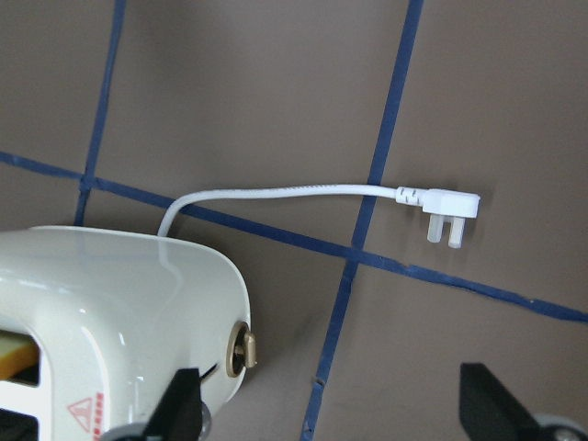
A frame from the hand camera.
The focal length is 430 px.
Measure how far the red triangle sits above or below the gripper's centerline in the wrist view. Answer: Down: 3.6 cm
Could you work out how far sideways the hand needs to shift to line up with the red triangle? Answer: Left: 11.3 cm
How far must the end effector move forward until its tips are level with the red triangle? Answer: 3.6 cm
